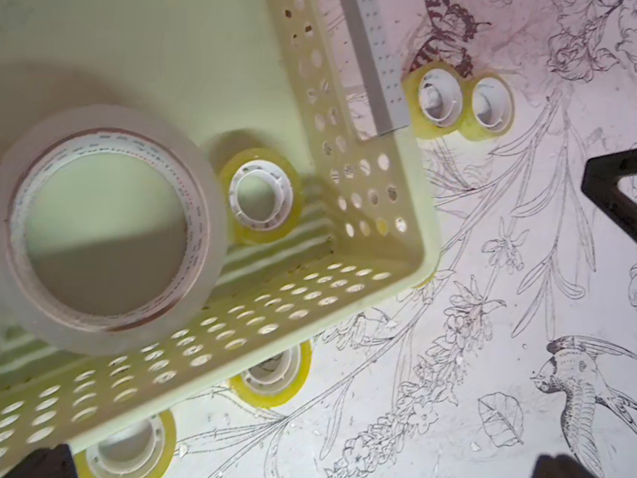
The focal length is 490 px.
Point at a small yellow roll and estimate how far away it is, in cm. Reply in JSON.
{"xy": [257, 167], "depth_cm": 27.2}
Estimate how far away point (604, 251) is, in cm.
39.4
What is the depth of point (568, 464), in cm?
9.3
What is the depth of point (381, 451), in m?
0.302
